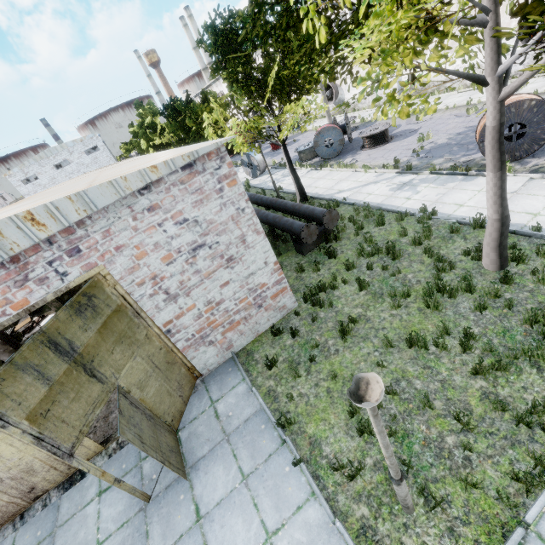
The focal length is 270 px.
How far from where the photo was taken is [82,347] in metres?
4.90

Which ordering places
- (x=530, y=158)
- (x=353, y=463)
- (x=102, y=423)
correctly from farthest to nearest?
(x=530, y=158), (x=102, y=423), (x=353, y=463)

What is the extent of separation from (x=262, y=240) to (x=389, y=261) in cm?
415

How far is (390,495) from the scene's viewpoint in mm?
4242

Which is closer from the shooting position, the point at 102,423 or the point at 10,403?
the point at 10,403

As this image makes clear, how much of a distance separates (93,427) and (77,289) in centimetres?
1186

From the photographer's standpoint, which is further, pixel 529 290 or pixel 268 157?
pixel 268 157

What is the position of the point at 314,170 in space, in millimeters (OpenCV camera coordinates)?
(2845, -6868, 18391)

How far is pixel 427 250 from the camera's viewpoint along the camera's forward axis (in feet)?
26.4

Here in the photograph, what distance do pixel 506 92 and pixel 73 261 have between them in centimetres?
841

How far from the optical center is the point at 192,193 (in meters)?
5.89

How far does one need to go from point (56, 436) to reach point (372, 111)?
1212 inches

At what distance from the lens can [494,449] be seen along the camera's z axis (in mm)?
4199

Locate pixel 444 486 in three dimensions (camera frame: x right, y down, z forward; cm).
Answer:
(259, 321, 409)

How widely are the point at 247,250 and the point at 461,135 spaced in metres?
13.7

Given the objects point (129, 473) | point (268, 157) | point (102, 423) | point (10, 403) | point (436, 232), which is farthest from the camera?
point (268, 157)

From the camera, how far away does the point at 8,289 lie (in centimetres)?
492

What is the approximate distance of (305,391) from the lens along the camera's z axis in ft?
20.2

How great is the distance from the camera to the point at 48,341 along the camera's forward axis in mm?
4430

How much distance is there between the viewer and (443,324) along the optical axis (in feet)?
18.9

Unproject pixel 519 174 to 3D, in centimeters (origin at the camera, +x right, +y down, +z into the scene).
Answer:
(828, -328, 916)

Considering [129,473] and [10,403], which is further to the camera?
[129,473]

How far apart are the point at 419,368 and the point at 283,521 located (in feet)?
12.2
